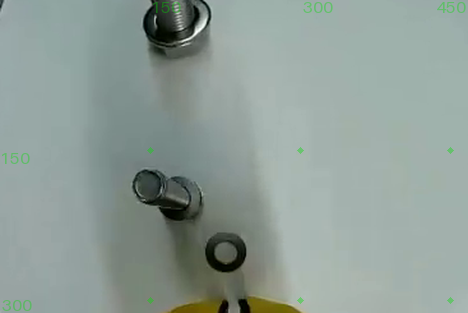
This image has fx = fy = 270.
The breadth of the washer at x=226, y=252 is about 0.7 in.
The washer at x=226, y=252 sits 4.9 in from the camera.
